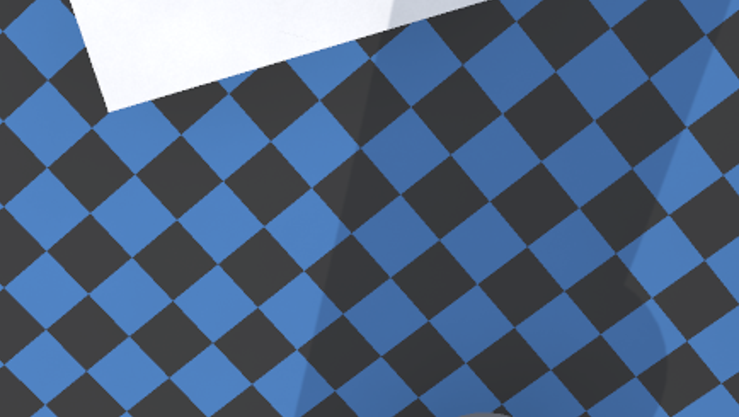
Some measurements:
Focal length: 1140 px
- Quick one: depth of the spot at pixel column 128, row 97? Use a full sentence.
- In this image, the depth of the spot at pixel column 128, row 97 is roughly 33 centimeters.
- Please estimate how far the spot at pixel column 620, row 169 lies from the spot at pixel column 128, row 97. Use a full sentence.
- The spot at pixel column 620, row 169 and the spot at pixel column 128, row 97 sit about 16 centimeters from each other.
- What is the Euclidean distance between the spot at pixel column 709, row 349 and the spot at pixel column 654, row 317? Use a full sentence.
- A straight line from the spot at pixel column 709, row 349 to the spot at pixel column 654, row 317 would be 2 centimeters long.
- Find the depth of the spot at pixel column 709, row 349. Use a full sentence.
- Relative to the camera, the spot at pixel column 709, row 349 sits at a depth of 40 centimeters.
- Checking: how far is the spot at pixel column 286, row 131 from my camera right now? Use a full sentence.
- In this image, the depth of the spot at pixel column 286, row 131 is roughly 36 centimeters.
